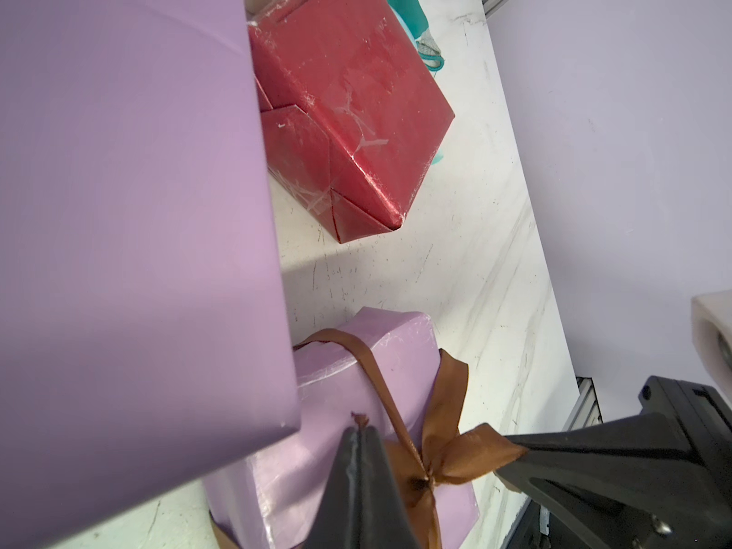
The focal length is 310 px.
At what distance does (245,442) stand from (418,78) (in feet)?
0.85

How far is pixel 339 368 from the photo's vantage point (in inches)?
6.01

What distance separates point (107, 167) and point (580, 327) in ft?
2.44

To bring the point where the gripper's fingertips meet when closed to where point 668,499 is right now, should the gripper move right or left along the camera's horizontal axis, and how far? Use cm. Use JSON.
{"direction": "right", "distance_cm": 12.1}

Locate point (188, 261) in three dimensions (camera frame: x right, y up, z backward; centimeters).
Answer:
(-3.9, 0.3, -6.7)

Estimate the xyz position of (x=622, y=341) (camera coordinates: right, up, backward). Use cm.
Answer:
(47.6, -11.7, -57.2)

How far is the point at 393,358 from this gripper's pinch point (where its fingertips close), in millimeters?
79

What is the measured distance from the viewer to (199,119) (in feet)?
0.24

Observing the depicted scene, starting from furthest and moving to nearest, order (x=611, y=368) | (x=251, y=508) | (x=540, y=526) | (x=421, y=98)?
1. (x=611, y=368)
2. (x=540, y=526)
3. (x=421, y=98)
4. (x=251, y=508)

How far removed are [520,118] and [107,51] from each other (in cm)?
70.9

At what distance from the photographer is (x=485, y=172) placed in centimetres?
46.7

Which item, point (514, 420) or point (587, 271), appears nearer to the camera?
point (514, 420)

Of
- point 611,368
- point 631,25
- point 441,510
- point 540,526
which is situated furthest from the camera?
point 611,368

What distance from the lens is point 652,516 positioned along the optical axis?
136mm

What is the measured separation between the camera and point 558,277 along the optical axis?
626mm

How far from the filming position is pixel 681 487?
12.5 centimetres

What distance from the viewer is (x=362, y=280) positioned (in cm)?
27.4

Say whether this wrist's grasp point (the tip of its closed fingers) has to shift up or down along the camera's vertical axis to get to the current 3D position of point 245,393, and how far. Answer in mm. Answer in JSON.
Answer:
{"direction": "up", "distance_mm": 23}

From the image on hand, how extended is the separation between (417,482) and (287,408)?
10.4 centimetres

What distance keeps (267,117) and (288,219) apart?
2.93 inches

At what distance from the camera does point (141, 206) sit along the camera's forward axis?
0.207 feet

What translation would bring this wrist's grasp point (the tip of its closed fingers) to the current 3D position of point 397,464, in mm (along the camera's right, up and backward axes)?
(15, -36, -53)

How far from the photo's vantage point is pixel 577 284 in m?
0.61

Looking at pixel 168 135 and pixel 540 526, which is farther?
pixel 540 526

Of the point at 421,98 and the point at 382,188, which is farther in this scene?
the point at 421,98

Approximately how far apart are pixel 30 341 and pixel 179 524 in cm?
16.6

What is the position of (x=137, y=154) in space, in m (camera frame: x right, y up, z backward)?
(-0.048, 0.024, -0.064)
